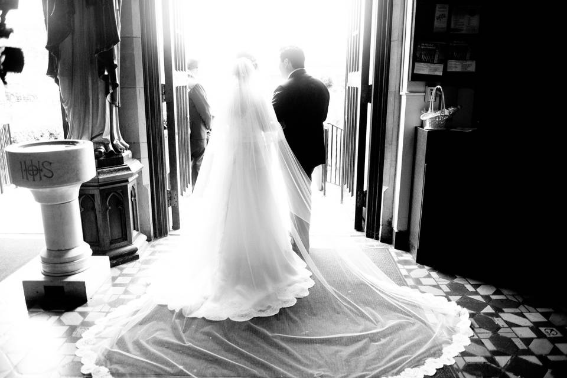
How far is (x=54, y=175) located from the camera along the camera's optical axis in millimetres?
2746

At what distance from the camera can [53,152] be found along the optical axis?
2.72 metres

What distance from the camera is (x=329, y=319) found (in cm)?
269

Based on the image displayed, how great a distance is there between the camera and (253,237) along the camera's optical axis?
2908 millimetres

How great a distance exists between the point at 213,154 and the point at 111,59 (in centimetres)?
117

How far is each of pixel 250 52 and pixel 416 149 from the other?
1.61 m

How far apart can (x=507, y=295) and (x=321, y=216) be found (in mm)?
2199

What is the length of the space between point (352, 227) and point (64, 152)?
2.84 metres

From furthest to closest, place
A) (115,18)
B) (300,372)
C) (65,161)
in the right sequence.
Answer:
1. (115,18)
2. (65,161)
3. (300,372)

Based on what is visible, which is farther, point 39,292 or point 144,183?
point 144,183

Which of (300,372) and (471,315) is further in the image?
(471,315)

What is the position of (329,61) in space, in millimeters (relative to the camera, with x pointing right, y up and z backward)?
(1072, 2981, -10172)

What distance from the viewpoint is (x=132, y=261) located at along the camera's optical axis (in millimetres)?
3676

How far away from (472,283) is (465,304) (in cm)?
38

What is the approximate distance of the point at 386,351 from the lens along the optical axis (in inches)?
92.5

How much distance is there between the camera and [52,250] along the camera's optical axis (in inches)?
118

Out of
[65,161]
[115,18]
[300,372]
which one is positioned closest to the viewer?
[300,372]

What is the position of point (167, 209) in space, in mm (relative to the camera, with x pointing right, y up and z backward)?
(-1141, -206, -4270)

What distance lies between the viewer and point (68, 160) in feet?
9.10

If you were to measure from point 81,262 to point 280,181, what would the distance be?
4.97ft

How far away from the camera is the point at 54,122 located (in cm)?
867

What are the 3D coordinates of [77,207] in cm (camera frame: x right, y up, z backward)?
(-146, -13, -308)

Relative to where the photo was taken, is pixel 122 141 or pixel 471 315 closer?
pixel 471 315
